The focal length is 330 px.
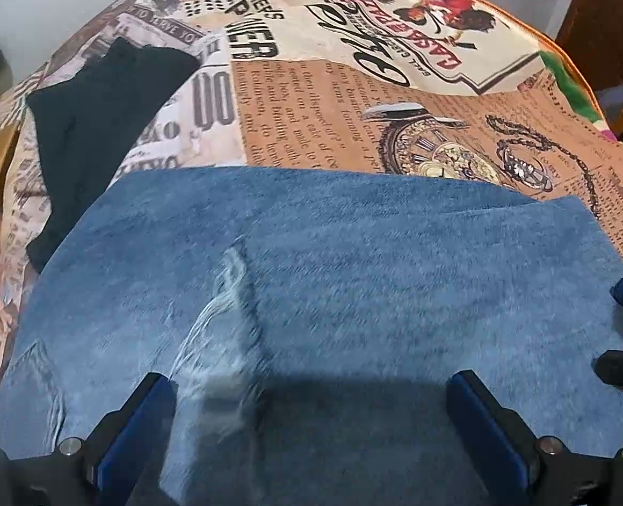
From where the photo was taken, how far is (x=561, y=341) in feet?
0.400

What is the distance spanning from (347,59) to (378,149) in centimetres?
13.6

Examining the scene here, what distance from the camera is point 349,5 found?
376 mm

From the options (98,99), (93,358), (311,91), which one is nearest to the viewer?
(93,358)

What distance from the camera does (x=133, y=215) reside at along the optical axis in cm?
15.6

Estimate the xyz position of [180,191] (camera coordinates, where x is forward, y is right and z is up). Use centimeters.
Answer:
(16.5, -7.0, 3.4)

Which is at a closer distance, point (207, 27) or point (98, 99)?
point (98, 99)

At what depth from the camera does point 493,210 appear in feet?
0.571

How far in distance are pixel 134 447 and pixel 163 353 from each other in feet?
0.162

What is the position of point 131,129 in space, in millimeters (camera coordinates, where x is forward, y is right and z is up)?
(236, -150, 108)

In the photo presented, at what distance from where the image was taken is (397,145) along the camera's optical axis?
238 millimetres

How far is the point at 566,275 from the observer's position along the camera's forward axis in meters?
0.154

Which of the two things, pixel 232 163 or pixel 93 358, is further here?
pixel 232 163

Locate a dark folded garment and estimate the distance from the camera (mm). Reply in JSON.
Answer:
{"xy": [94, 115], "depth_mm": 318}

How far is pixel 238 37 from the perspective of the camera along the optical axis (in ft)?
0.870

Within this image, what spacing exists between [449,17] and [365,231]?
470mm

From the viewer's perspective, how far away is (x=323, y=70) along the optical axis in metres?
0.261

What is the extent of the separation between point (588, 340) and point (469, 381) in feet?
0.328

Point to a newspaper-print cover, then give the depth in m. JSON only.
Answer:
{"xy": [362, 99], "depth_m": 0.260}
